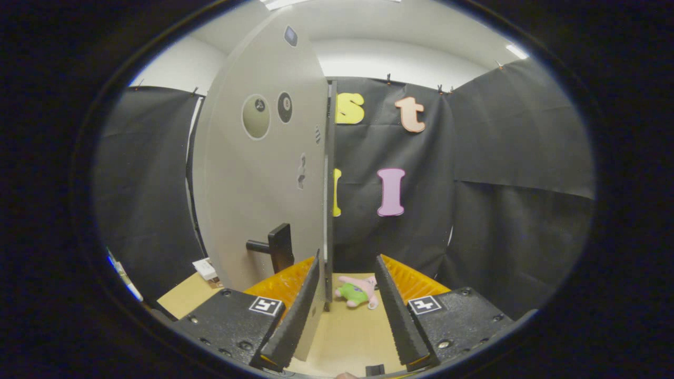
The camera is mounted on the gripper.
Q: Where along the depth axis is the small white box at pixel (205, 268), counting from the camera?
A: That's 56.2 centimeters.
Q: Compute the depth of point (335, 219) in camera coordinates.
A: Roughly 99.3 centimeters from the viewpoint.
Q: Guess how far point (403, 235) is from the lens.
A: Roughly 103.7 centimeters from the viewpoint.
